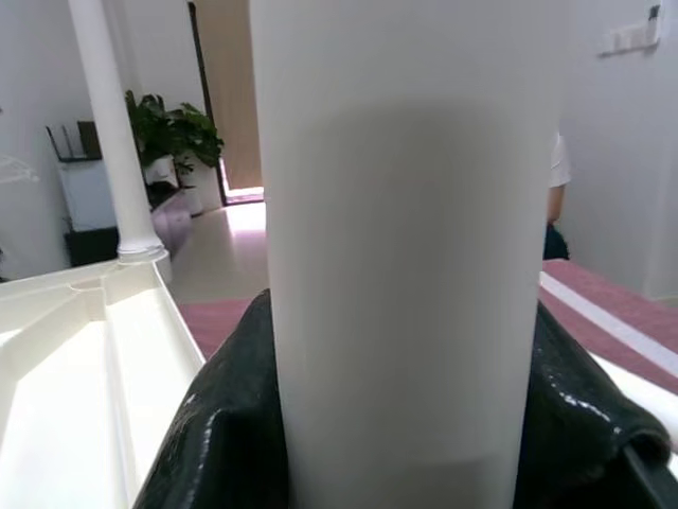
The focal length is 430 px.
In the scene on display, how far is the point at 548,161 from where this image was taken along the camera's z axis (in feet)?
0.199

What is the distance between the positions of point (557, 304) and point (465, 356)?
1.536ft

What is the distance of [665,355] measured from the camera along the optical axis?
13.88 inches

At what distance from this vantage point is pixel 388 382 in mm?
53

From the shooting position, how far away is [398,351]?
0.053 metres

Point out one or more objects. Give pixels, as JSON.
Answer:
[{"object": "leg", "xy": [408, 244]}]

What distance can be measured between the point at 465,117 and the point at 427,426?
0.040 metres

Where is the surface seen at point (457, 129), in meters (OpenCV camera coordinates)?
(0.015, -0.015, 0.054)

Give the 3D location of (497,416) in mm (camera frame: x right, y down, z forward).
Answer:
(21, 22, 56)

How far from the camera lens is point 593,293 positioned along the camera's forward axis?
48.1cm

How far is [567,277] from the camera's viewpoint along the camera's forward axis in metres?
0.531

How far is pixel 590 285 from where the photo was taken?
1.643 feet

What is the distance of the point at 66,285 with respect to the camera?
42.0 centimetres

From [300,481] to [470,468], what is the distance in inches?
0.92
